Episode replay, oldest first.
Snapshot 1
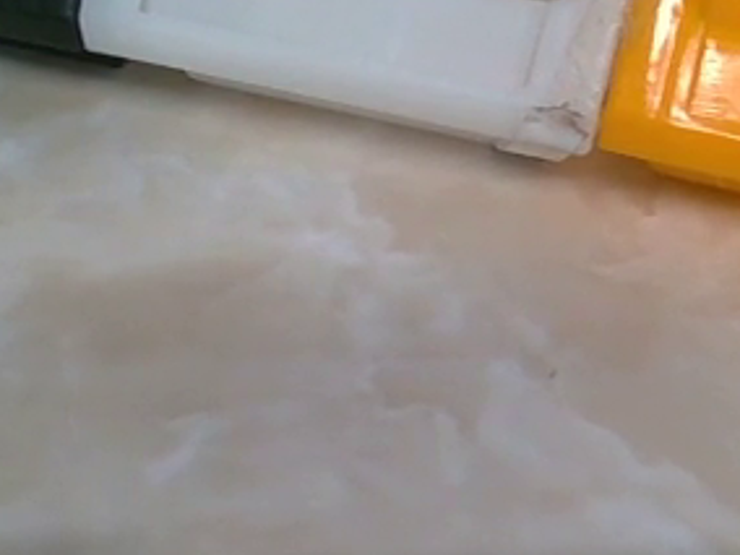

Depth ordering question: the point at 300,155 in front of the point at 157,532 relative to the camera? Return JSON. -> {"result": false}
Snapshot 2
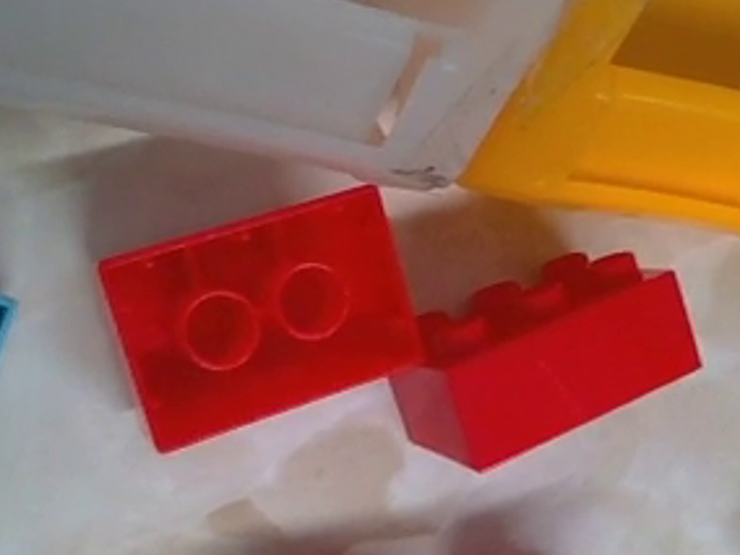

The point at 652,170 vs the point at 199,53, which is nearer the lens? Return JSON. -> {"result": "point at 199,53"}
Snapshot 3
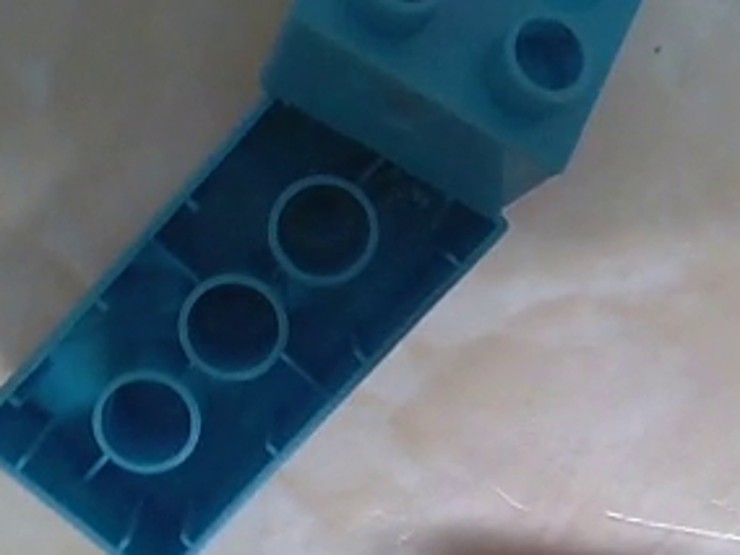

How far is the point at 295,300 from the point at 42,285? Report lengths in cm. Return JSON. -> {"result_cm": 4.0}
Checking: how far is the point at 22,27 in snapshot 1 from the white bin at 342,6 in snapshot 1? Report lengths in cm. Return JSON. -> {"result_cm": 8.4}
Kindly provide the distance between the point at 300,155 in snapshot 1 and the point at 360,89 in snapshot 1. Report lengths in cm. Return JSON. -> {"result_cm": 3.1}
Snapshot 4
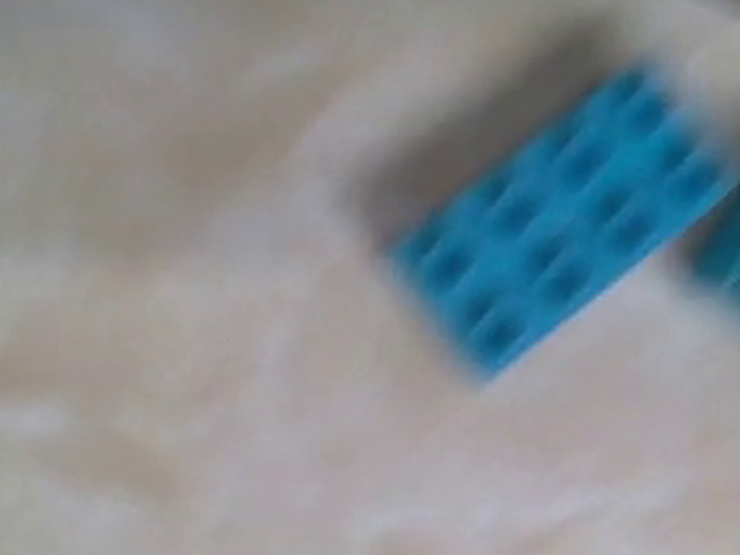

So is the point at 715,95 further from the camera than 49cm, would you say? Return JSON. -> {"result": false}
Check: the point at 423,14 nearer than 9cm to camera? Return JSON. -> {"result": false}
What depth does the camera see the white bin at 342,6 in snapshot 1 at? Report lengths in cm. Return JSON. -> {"result_cm": 22.6}
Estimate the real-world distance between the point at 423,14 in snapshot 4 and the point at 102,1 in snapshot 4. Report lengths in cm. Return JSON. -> {"result_cm": 6.3}
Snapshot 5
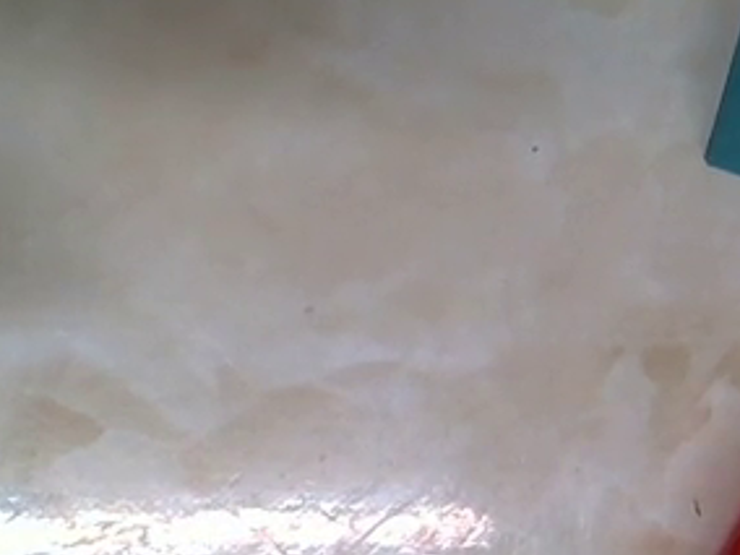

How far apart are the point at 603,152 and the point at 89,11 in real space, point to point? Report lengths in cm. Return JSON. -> {"result_cm": 7.3}
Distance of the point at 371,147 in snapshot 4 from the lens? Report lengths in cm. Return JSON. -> {"result_cm": 21.0}
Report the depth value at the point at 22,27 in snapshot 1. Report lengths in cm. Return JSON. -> {"result_cm": 25.5}
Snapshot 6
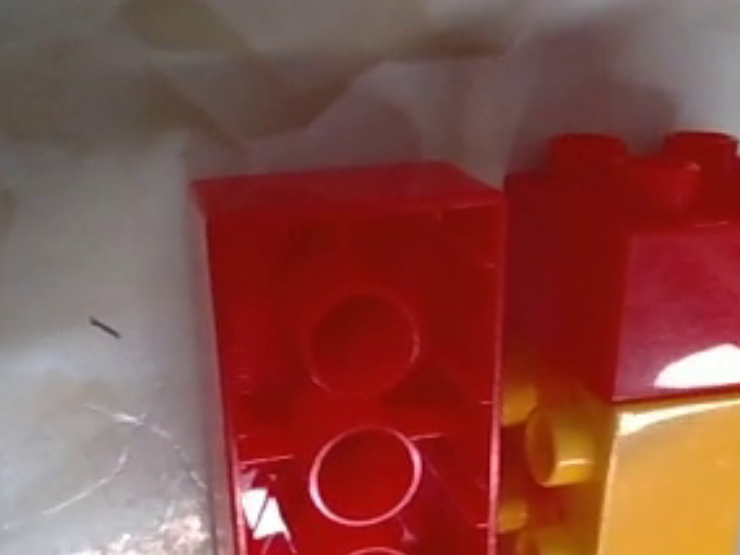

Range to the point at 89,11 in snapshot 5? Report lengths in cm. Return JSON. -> {"result_cm": 11.7}
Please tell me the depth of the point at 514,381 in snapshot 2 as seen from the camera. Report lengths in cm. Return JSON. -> {"result_cm": 17.3}
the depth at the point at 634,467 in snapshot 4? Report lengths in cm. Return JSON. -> {"result_cm": 22.1}
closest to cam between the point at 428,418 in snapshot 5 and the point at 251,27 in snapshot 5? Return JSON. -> {"result": "point at 251,27 in snapshot 5"}
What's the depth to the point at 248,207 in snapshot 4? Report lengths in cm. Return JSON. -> {"result_cm": 20.7}
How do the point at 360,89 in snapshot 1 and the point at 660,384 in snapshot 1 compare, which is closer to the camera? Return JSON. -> {"result": "point at 660,384 in snapshot 1"}
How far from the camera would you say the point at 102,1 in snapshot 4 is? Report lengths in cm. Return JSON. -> {"result_cm": 20.1}
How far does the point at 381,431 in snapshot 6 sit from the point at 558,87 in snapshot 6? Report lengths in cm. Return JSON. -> {"result_cm": 5.0}
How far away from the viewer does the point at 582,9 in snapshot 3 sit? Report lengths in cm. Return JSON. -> {"result_cm": 10.6}
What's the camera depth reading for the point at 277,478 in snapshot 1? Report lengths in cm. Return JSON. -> {"result_cm": 18.8}
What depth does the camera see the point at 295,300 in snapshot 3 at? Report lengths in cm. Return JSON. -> {"result_cm": 12.7}
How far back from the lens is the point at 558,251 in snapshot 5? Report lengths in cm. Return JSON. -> {"result_cm": 15.2}
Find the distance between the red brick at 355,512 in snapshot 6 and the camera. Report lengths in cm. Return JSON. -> {"result_cm": 11.7}
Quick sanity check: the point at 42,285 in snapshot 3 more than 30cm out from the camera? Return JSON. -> {"result": false}
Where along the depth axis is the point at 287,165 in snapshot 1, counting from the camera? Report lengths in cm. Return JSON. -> {"result_cm": 25.1}
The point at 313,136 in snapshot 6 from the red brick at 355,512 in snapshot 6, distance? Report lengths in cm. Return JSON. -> {"result_cm": 4.5}
